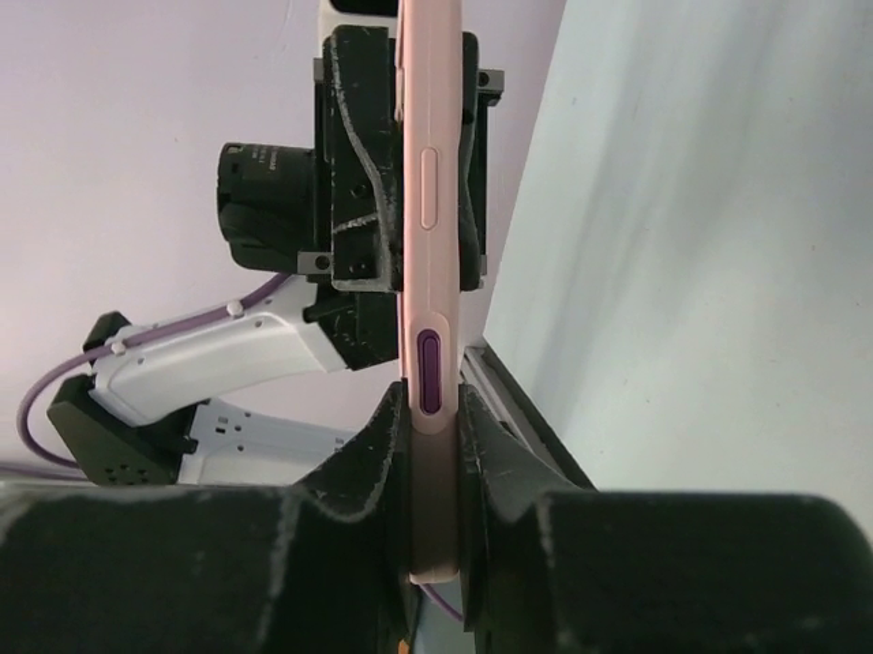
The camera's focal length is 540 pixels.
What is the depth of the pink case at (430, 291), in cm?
12.5
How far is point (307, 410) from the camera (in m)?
0.832
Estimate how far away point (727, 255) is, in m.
0.343
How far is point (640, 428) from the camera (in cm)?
40.6
